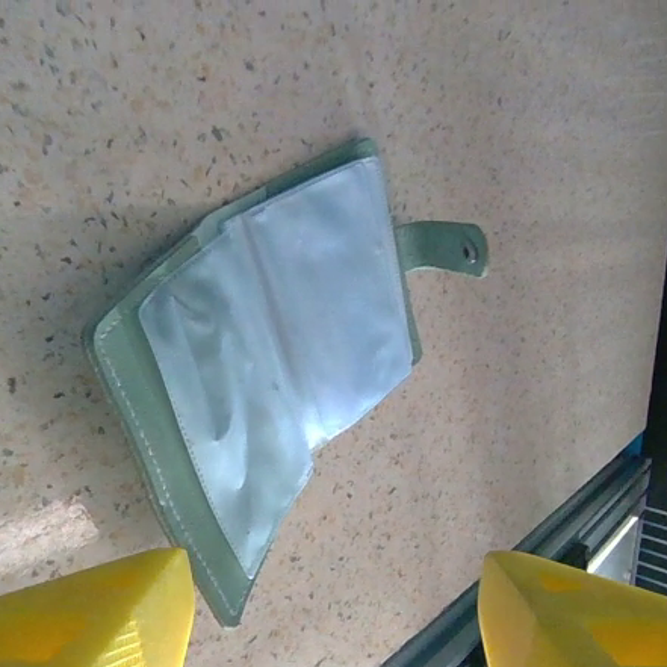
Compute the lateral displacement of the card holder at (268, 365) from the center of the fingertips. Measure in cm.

left 2

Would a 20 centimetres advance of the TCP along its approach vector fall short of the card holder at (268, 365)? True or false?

False.

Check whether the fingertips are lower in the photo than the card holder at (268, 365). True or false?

True.

